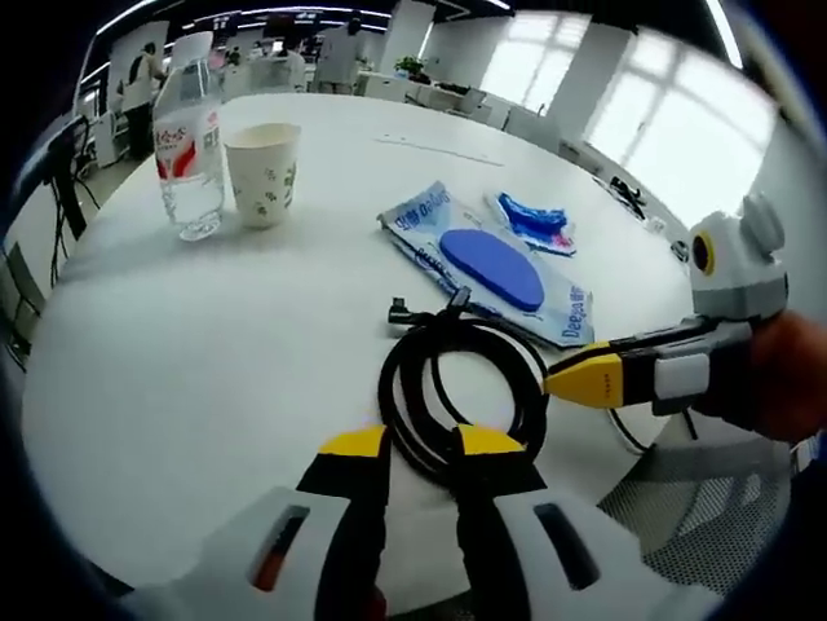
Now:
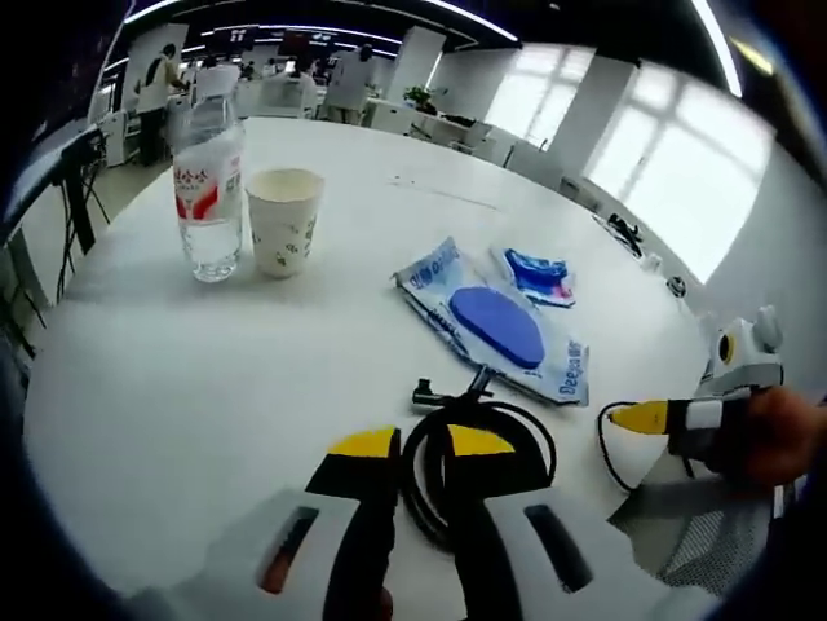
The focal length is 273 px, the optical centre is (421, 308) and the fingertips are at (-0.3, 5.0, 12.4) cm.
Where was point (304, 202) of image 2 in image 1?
[279, 147]
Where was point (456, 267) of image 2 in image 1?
[446, 210]
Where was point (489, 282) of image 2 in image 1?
[482, 226]
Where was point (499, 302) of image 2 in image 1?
[493, 244]
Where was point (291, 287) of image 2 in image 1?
[274, 236]
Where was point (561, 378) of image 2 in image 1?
[563, 322]
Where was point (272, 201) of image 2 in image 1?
[246, 148]
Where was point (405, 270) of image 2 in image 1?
[390, 211]
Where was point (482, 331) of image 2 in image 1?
[475, 271]
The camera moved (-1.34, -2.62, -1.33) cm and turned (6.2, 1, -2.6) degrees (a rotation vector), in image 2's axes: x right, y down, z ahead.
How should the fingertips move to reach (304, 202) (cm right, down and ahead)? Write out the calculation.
Same point in image 1: (279, 147)
Lens distortion: too large to triangulate
Depth by eye ≈ 17.5 cm
Right of the camera ≈ -8.5 cm
Down from the camera ≈ -7.7 cm
Offset = (right, down, depth) - fingertips = (-8.5, -7.7, 17.5) - (-0.3, 5.0, 12.4) = (-8.2, -12.7, 5.1) cm
Is that point where the fingertips would close? no
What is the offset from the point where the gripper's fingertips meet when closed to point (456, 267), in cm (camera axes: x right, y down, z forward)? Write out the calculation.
Same point in image 1: (446, 210)
Lens distortion: too large to triangulate
Depth by eye ≈ 30.0 cm
Right of the camera = (x - centre x) · depth / focal length = (456 - 421) · 30.0 / 273 = 3.8 cm
Down from the camera = (y - centre y) · depth / focal length = (267 - 308) · 30.0 / 273 = -4.5 cm
Offset = (right, down, depth) - fingertips = (3.8, -4.5, 30.0) - (-0.3, 5.0, 12.4) = (4.1, -9.5, 17.6) cm
Is that point where the fingertips would close? no
